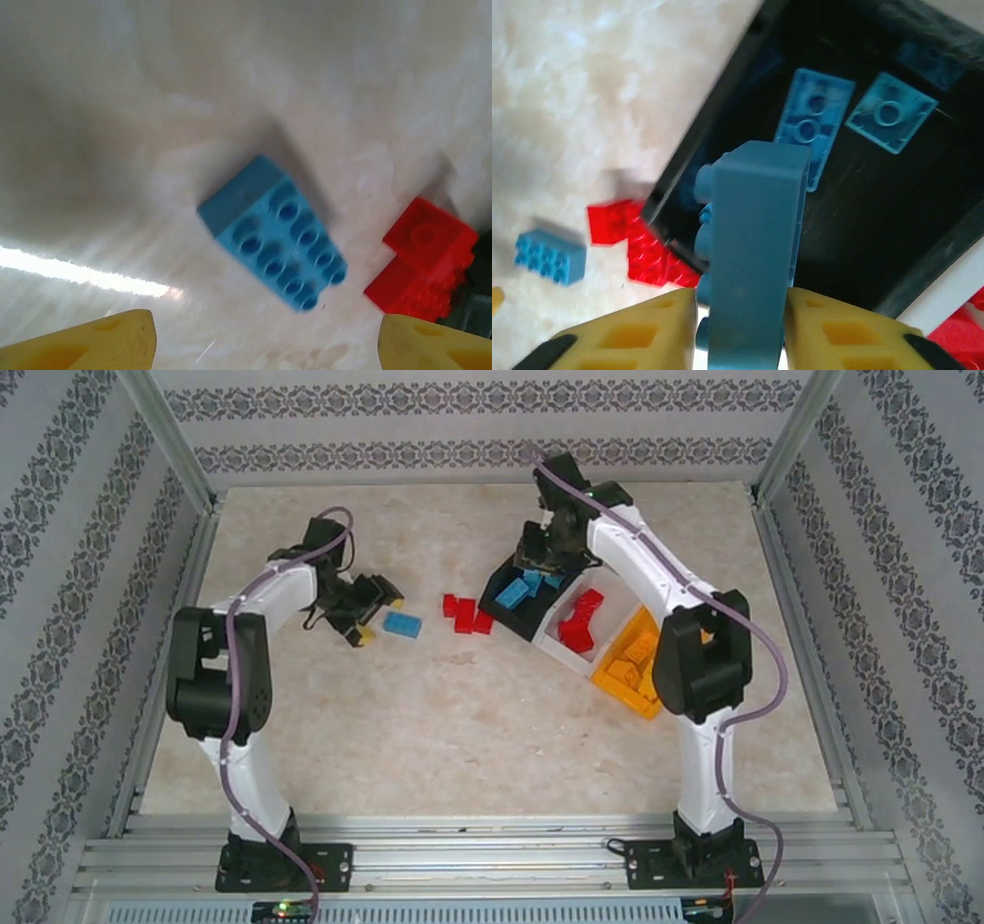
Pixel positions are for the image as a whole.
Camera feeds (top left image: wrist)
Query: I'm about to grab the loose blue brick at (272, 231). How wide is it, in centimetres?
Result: 3.0 cm
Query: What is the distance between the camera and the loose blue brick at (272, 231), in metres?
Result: 0.113 m
